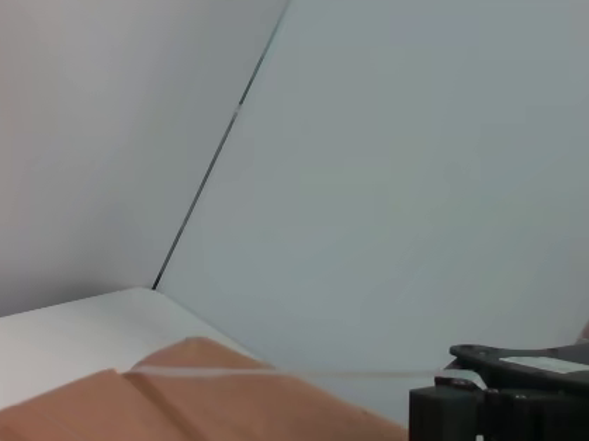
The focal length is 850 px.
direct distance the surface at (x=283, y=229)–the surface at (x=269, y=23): 20.6 centimetres
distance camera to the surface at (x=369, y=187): 81.4 centimetres
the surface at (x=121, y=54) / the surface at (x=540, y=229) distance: 39.1 centimetres
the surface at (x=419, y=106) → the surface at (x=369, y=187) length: 9.1 centimetres
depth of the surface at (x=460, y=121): 77.3 centimetres
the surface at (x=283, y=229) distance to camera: 85.6 centimetres
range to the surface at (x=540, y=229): 75.5 centimetres
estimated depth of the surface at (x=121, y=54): 71.2 centimetres
